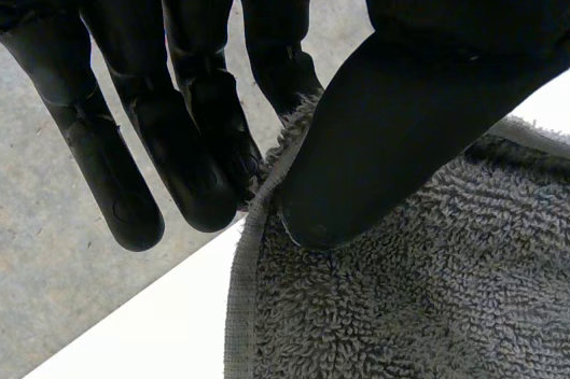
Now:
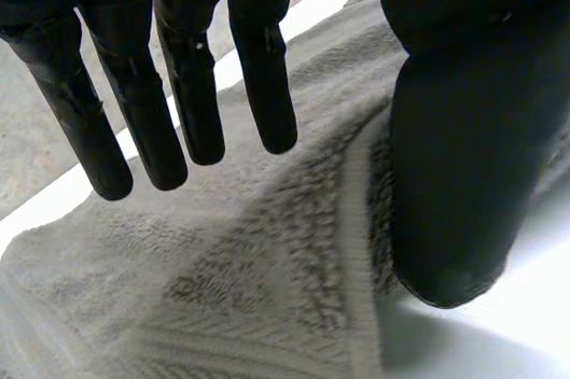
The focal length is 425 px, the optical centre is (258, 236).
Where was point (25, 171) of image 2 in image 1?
[184, 233]
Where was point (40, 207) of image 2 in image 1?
[196, 271]
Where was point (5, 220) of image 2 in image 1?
[163, 278]
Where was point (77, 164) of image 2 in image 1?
[229, 227]
